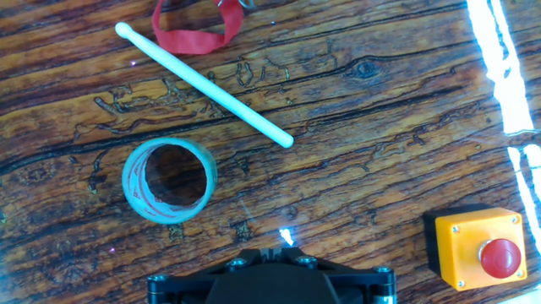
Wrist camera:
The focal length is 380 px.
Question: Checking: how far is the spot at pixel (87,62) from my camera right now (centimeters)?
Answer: about 42.4 centimetres

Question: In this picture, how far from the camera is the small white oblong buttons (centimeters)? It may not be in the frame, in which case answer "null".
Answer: null

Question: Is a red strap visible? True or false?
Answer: true

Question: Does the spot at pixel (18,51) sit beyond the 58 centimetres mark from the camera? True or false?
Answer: false

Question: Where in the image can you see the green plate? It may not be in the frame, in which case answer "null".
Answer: null

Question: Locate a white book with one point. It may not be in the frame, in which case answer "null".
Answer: null

